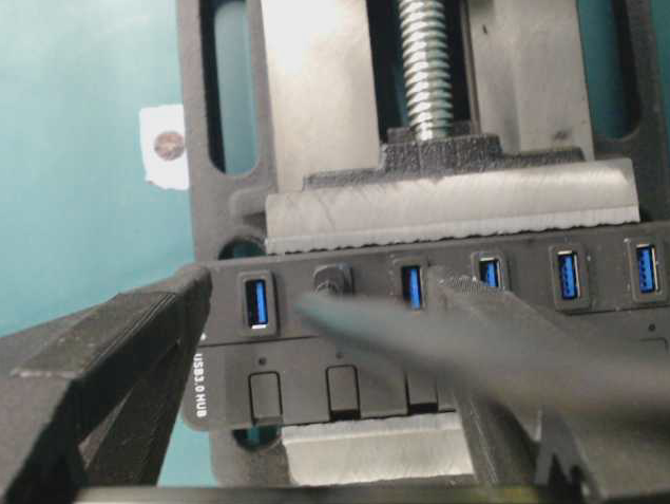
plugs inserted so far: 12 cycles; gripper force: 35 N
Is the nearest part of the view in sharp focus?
No, it's blurry
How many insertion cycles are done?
12 cycles have been done so far.
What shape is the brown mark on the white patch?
The brown mark is roughly round.
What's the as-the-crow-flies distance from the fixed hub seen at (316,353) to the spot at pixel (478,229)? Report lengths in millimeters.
55
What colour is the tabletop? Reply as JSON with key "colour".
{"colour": "teal"}
